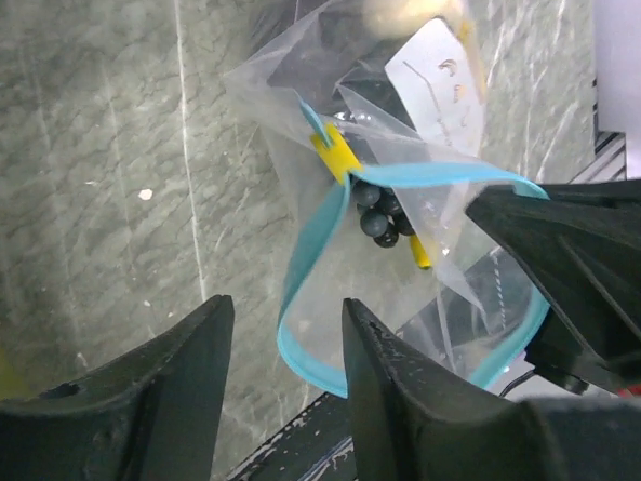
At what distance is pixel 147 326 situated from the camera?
292mm

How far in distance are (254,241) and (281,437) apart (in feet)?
0.57

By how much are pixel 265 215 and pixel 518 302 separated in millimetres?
170

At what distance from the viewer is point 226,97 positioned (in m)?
0.29

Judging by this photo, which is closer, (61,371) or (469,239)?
(469,239)

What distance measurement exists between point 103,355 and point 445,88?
24.7 centimetres

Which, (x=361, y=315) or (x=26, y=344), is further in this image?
(x=26, y=344)

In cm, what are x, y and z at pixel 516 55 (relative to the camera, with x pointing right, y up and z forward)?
(18.1, 17.1, 43.7)

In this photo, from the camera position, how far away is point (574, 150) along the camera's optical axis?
0.54 metres

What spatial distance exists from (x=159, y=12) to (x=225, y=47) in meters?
0.04

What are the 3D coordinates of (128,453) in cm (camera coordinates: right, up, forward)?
(-2.7, -3.0, 6.4)

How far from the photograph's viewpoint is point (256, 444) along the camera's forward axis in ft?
1.21

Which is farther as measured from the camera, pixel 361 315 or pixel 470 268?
pixel 470 268

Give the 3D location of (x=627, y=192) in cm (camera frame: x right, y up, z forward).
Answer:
(10.4, 1.6, 16.0)

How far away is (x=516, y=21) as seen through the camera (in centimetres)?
42.5

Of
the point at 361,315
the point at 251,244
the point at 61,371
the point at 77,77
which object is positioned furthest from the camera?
the point at 251,244

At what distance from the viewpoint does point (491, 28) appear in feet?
1.34

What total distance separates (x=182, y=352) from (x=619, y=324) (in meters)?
0.16

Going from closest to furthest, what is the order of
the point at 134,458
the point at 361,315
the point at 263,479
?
the point at 134,458 → the point at 361,315 → the point at 263,479

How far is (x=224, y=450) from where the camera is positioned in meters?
0.35

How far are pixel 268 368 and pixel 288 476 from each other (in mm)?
112

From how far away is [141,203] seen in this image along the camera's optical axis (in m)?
0.27

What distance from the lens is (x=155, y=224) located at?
28.0 centimetres
